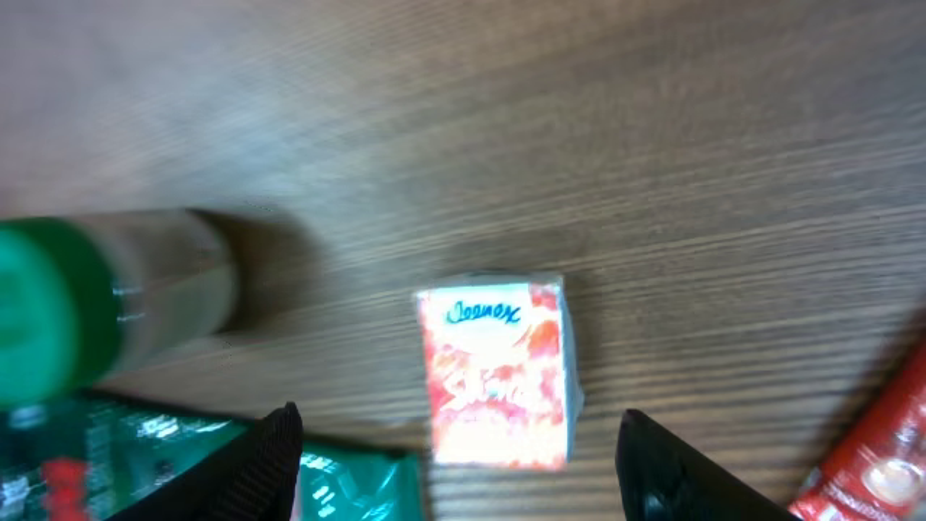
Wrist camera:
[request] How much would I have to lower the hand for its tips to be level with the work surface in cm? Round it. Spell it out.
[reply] Eleven centimetres.
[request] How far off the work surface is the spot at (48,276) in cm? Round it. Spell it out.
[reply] Eight centimetres.
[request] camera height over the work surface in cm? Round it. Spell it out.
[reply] Nineteen centimetres.
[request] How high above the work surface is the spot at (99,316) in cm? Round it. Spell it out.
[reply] Eight centimetres.
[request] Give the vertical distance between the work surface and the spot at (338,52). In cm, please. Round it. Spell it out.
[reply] Zero centimetres.
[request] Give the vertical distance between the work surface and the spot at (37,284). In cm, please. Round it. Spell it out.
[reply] Eight centimetres.
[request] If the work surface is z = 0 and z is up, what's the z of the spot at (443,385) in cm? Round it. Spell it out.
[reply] Three centimetres.
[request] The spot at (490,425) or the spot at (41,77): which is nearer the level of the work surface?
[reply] The spot at (41,77).
